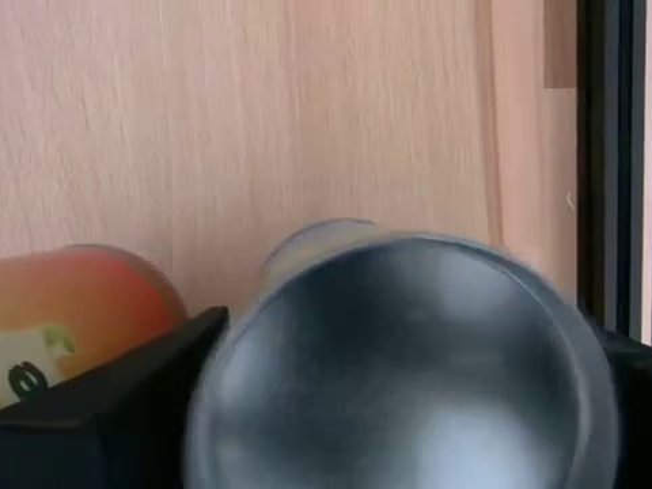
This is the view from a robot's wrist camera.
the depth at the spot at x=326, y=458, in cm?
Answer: 7.0 cm.
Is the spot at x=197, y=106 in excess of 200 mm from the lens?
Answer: No.
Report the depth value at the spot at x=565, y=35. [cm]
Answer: 20.6 cm.
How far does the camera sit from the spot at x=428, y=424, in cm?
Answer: 7.0 cm.
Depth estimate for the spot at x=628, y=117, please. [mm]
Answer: 194 mm.
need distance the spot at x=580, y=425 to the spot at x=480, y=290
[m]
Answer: 0.028 m.
